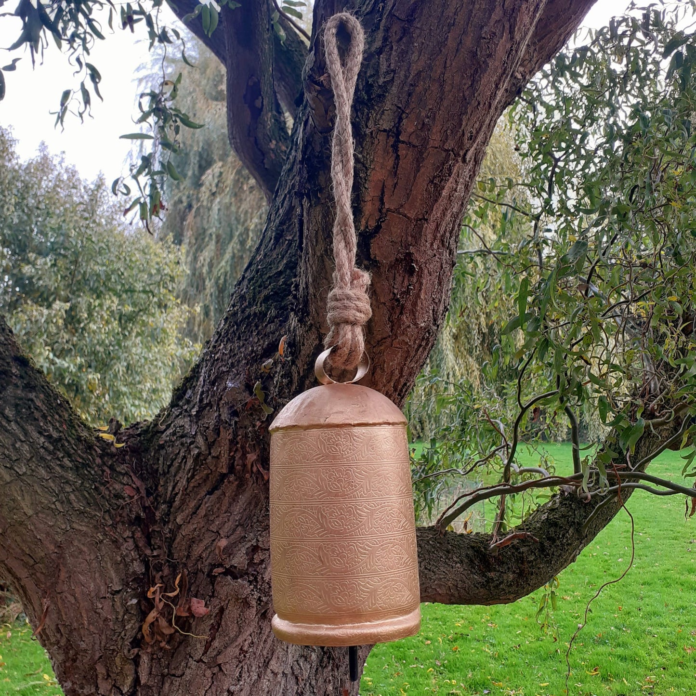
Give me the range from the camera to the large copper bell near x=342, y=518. About 34.2in from the camera.
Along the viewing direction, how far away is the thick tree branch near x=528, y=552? Roughly 55.9in.
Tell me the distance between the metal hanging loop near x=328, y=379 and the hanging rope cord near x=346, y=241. About 5.1in, straight-line.
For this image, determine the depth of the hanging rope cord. Estimated at 34.8in.
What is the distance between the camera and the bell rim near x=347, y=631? 33.0in from the camera.
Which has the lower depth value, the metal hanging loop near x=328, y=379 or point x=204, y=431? That would be the metal hanging loop near x=328, y=379.
